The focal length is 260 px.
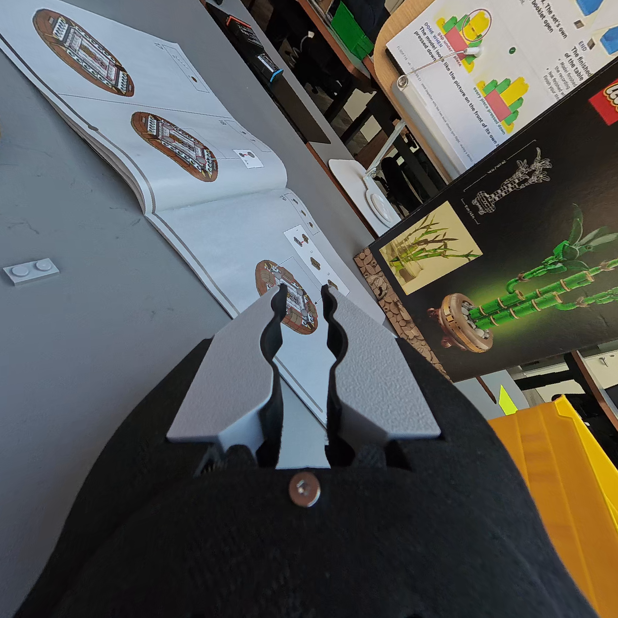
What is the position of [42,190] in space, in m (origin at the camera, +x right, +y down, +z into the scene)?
(-0.141, -0.063, 0.138)

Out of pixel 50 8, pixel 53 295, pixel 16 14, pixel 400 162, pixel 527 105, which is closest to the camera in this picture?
pixel 53 295

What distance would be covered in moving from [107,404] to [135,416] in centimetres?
6.8

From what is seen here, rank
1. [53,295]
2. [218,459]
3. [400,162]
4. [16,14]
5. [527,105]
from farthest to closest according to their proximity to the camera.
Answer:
[400,162] → [527,105] → [16,14] → [53,295] → [218,459]

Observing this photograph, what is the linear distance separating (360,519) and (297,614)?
16 mm

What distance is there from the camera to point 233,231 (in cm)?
21.4

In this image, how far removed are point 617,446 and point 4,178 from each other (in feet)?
9.14

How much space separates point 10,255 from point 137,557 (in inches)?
5.76

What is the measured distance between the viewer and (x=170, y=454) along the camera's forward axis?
0.06m

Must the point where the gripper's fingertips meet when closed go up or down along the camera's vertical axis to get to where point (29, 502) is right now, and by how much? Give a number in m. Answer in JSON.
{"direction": "down", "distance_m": 0.081}

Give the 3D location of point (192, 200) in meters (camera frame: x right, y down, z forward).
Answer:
(-0.088, -0.082, 0.195)

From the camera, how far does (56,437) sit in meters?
0.10

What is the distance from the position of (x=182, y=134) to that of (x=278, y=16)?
237.4 cm

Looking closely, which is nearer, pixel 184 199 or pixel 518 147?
pixel 184 199

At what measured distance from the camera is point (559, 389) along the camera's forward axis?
355.1cm

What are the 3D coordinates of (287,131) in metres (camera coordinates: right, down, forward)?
(-0.032, -0.258, 0.377)

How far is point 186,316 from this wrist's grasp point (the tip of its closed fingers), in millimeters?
76

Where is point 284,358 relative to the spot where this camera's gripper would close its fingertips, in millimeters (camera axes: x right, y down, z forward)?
(-16, 50, 38)

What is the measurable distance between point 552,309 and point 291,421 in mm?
251

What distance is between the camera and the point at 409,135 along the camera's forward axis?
1505 millimetres

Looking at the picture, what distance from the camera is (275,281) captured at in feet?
0.73

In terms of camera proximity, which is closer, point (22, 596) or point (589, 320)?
point (22, 596)

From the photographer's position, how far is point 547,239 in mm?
224

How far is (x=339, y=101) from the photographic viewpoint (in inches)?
67.15

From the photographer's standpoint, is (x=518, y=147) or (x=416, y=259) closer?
(x=518, y=147)

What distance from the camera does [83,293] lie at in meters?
0.13

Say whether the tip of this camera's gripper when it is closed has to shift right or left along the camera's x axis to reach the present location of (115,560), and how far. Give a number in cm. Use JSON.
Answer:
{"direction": "left", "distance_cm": 3.0}
